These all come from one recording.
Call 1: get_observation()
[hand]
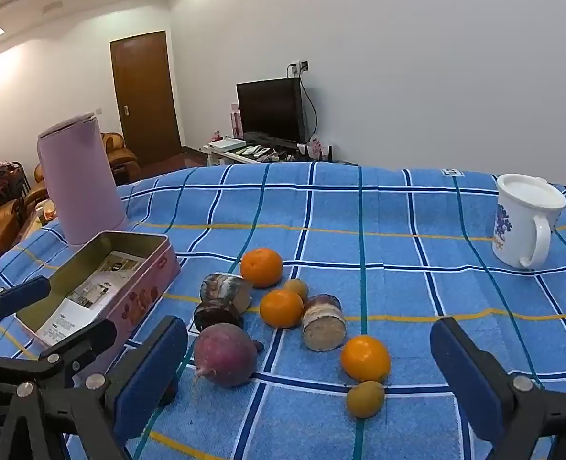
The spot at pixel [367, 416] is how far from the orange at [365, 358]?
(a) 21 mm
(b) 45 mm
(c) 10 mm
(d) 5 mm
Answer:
b
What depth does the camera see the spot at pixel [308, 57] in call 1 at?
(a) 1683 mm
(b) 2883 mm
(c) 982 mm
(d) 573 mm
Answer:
a
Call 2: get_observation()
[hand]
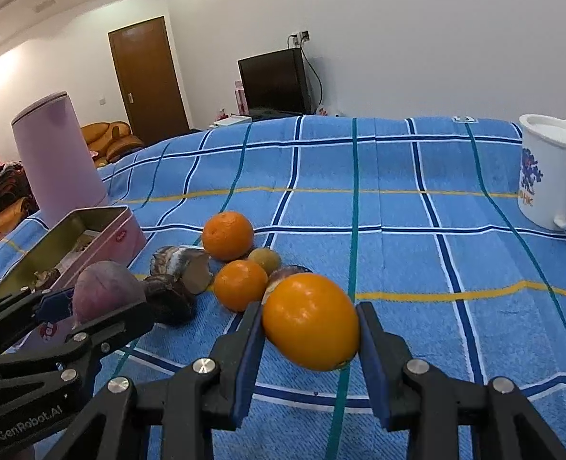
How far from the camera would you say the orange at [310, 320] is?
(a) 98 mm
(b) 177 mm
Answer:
a
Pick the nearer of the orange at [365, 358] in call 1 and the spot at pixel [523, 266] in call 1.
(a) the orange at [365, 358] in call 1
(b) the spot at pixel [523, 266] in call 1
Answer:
a
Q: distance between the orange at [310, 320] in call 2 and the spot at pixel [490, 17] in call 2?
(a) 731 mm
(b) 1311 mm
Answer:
b
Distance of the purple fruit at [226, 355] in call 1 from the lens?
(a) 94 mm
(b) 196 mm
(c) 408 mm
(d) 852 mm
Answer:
b
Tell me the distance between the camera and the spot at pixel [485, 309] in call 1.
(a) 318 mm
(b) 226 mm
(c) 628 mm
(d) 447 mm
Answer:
b
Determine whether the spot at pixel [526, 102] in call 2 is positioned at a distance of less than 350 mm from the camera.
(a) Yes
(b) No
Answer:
b
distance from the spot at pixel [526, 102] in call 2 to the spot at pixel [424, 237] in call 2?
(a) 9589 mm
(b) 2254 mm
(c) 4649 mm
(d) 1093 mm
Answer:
d
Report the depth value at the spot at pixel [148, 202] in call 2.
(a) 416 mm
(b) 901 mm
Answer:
a
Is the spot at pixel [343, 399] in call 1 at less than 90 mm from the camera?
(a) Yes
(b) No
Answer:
b
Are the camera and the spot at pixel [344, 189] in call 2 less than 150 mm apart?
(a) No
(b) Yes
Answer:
a
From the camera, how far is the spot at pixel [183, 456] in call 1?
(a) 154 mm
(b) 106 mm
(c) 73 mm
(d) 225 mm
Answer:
a
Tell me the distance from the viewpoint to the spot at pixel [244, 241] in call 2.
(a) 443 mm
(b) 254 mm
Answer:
b
